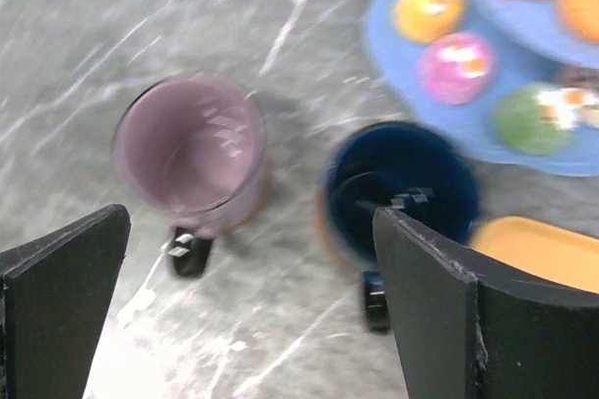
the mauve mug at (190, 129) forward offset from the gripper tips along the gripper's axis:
5.8 inches
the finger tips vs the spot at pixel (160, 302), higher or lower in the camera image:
Higher
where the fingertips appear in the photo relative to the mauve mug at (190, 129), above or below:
Below
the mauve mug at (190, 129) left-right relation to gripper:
Left
